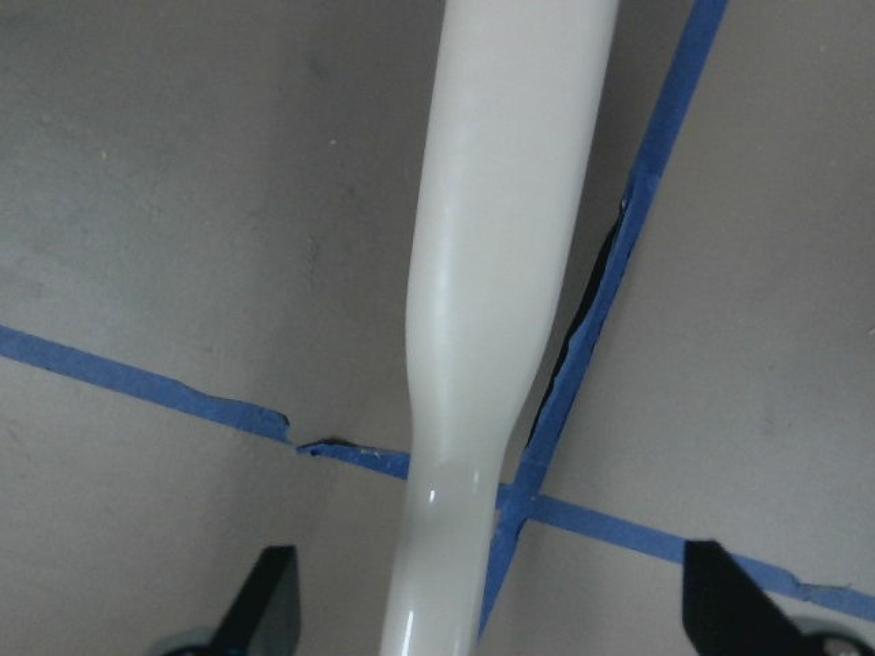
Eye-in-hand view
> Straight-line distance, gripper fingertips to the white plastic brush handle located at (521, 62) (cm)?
12.2 centimeters from the fingertips.
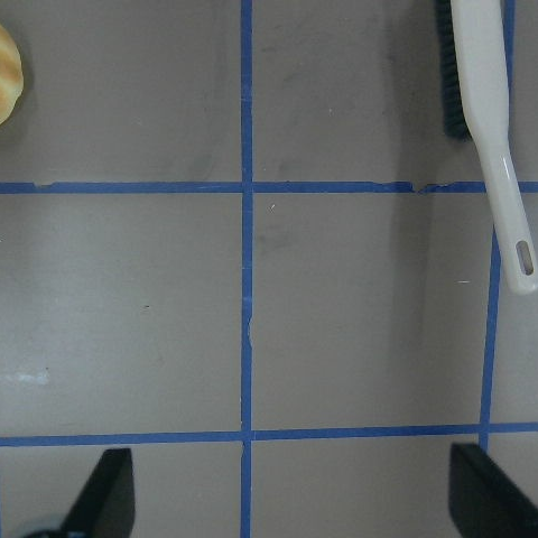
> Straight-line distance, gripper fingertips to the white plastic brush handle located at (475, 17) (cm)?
40.5 centimeters from the fingertips.
